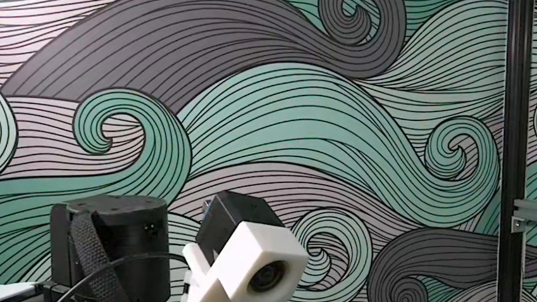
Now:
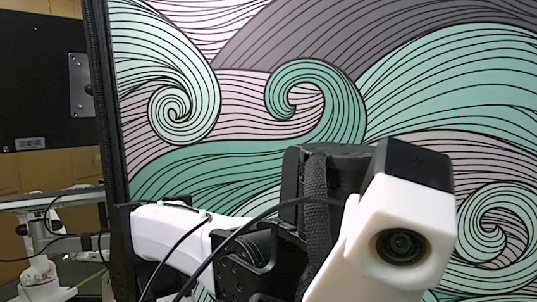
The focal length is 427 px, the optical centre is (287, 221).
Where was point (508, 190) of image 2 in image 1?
[329, 216]
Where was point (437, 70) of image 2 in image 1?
[257, 105]
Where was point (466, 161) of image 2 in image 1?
[290, 191]
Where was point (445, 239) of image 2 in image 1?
moved
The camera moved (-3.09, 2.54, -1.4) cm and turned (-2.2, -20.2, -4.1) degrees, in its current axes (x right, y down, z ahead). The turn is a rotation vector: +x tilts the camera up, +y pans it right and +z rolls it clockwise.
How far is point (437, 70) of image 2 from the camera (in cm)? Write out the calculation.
Match in image 1: (257, 105)
Lens distortion: small, but non-square pixels can throw off triangulation
Estimated depth ≈ 66.7 cm
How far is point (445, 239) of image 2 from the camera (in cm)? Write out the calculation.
Match in image 1: it moved, so can't triangulate
Estimated depth ≈ 14.4 cm
